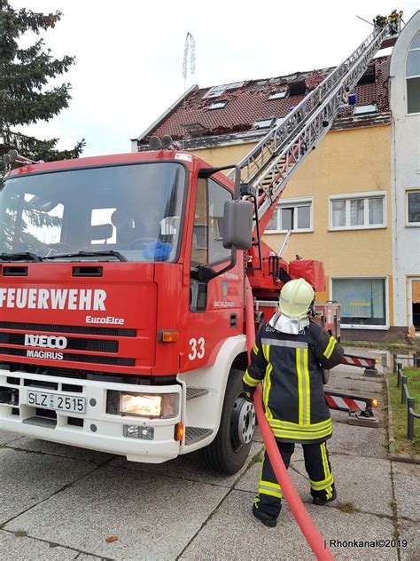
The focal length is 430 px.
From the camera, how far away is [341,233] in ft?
47.5

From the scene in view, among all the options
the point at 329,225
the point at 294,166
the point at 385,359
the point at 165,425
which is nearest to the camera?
the point at 165,425

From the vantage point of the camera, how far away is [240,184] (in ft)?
11.2

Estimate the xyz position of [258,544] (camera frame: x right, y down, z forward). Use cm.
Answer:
(30, 166, 274)

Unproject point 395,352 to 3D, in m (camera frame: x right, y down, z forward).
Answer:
(5.24, 2.04, 12.27)

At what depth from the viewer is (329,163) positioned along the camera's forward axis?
581 inches

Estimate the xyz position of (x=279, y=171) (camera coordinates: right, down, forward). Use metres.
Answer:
(1.11, -1.74, 6.95)

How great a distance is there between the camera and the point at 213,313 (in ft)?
11.5

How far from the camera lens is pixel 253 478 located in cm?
373

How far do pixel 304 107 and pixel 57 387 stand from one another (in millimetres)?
7609

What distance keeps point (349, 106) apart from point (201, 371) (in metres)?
14.2

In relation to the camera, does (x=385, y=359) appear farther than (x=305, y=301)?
Yes

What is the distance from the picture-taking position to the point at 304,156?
7.93 meters

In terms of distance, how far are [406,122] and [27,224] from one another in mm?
13964

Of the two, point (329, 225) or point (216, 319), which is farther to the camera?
point (329, 225)

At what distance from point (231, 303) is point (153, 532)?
1880 mm

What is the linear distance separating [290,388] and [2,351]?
2.22 meters

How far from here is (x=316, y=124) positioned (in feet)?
27.8

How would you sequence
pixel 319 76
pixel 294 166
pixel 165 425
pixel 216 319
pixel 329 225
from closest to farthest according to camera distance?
pixel 165 425 < pixel 216 319 < pixel 294 166 < pixel 329 225 < pixel 319 76

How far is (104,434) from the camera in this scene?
2887 mm

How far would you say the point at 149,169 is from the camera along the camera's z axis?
10.8 ft

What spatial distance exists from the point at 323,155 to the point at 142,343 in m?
13.5
